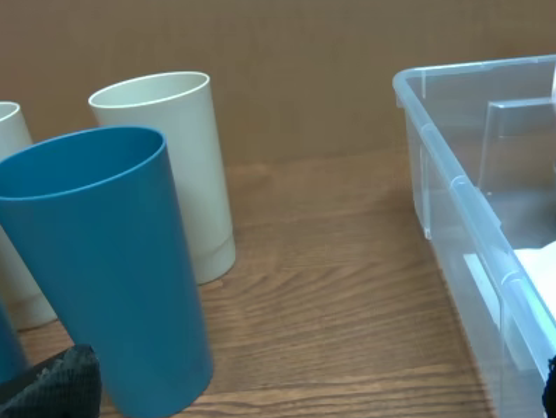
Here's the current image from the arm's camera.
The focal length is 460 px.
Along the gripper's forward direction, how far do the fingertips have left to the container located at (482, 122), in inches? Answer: That'd be 14.4 in.
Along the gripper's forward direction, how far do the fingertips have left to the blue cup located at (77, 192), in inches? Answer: That'd be 4.4 in.
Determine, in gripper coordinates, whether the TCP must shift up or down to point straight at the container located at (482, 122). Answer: The gripper should go down.
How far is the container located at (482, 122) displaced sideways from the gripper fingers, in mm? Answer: Just about 151 mm right.
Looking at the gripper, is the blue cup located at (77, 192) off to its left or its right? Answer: Left, that's it.
